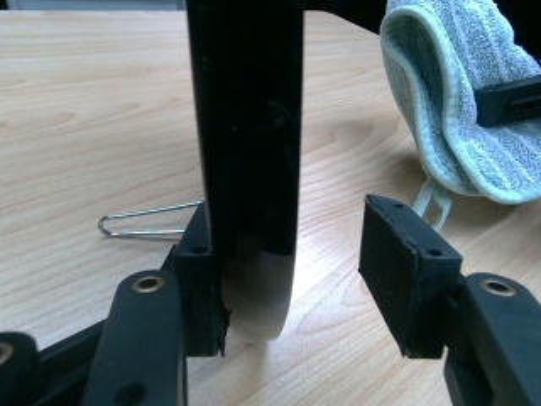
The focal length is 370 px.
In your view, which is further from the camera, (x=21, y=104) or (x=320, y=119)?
(x=320, y=119)

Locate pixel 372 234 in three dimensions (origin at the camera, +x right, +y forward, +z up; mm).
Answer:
(26, 96, -8)

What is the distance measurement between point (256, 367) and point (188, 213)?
0.313ft

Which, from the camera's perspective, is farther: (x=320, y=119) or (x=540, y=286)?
(x=320, y=119)

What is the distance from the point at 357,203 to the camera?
0.816ft

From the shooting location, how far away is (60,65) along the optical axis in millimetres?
319

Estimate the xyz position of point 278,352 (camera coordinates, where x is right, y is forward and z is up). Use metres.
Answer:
(0.003, 0.158, -0.065)

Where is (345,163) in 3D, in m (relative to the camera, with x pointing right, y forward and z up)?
(0.058, 0.286, 0.031)

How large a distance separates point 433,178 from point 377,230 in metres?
0.17

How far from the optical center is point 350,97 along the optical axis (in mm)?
386

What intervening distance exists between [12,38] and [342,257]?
1.200ft

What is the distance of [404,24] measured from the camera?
22.5 cm

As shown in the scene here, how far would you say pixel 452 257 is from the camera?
72mm

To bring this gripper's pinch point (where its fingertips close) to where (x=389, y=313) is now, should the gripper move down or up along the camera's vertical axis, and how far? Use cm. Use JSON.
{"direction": "down", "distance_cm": 1.8}

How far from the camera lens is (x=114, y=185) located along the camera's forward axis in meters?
0.22

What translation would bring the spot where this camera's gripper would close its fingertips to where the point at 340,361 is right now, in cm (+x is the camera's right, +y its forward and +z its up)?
(2.3, 4.7, -6.2)

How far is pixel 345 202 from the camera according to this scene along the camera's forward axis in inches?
9.78

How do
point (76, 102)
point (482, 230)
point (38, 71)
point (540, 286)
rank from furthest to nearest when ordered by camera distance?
1. point (38, 71)
2. point (76, 102)
3. point (482, 230)
4. point (540, 286)

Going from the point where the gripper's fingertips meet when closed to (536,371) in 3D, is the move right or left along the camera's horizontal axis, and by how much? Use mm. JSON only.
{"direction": "right", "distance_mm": 28}

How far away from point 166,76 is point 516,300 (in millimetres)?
337

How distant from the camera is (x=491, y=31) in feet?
0.74

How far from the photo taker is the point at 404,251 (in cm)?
7.8

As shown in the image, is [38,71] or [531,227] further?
[38,71]

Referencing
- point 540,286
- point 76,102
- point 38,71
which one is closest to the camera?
point 540,286

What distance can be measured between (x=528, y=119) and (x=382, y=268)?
0.19m

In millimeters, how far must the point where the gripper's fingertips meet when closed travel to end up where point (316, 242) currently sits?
103

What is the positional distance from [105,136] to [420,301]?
0.782 feet
